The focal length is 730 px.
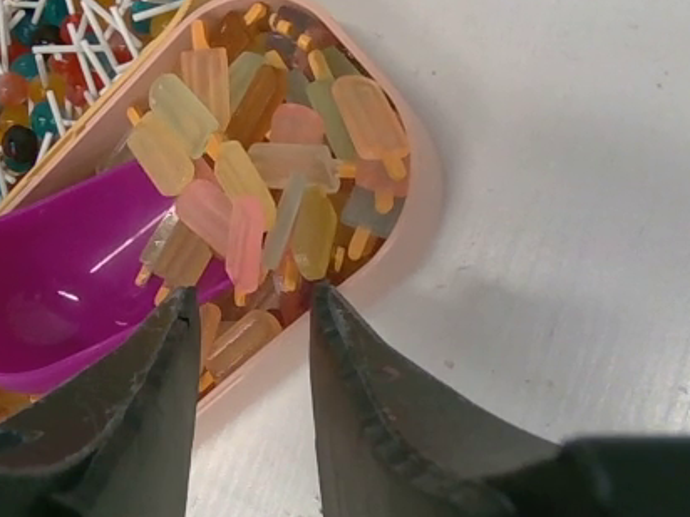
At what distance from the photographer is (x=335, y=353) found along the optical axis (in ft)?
0.346

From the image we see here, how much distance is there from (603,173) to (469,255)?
45 mm

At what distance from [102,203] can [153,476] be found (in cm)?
17.0

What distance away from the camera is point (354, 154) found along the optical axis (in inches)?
8.15

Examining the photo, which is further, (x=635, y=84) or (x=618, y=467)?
(x=635, y=84)

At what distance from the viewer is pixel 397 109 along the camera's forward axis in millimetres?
197

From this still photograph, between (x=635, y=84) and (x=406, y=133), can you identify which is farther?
(x=635, y=84)

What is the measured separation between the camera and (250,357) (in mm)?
217

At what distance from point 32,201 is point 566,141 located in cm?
17.6

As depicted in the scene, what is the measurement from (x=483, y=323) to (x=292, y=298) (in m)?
0.059

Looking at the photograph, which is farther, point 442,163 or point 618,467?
point 442,163

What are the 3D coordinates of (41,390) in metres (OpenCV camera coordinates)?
(-0.089, 0.039, 0.205)

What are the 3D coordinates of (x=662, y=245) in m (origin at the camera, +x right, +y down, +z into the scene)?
(0.087, -0.004, 0.212)

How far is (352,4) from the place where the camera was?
25.0 centimetres

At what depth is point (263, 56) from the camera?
0.224 metres

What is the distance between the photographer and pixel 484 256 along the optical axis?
22.7 centimetres

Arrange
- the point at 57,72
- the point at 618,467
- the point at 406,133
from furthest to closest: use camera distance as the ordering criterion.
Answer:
the point at 57,72
the point at 406,133
the point at 618,467

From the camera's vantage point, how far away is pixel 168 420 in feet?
0.295

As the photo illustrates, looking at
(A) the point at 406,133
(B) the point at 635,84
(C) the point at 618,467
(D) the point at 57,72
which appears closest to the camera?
(C) the point at 618,467

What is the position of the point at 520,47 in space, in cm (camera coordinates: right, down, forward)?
(5.4, -6.6, 22.9)

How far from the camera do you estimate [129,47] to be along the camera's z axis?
0.247 meters

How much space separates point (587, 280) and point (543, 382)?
0.032 meters

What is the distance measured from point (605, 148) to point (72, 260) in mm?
167
